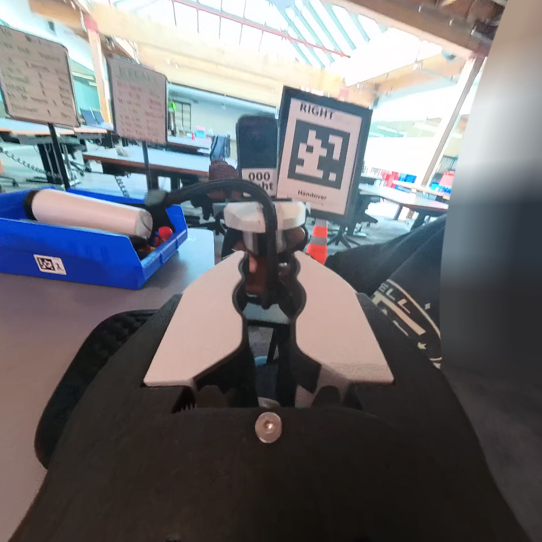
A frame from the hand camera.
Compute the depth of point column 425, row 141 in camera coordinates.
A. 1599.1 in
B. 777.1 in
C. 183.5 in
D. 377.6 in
C.
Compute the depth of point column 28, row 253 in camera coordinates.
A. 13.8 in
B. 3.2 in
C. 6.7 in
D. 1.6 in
A.
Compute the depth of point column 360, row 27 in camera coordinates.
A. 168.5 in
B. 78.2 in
A.
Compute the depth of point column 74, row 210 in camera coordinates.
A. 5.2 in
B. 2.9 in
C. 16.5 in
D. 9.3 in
C.
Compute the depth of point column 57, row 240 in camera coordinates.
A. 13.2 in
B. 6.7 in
A.
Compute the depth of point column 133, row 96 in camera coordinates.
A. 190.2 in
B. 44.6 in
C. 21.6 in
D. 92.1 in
B.
